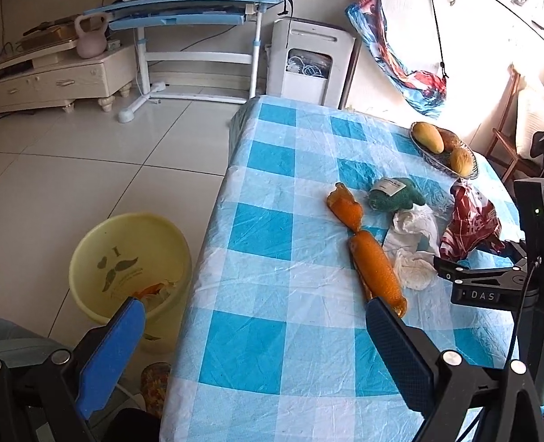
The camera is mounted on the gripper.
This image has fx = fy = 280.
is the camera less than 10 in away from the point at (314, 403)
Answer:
Yes.
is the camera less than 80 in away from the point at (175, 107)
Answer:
Yes.
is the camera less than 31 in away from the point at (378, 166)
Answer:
Yes.
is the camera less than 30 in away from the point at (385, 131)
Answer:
Yes.
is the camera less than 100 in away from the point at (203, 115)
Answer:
Yes.
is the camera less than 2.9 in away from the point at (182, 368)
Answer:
No.
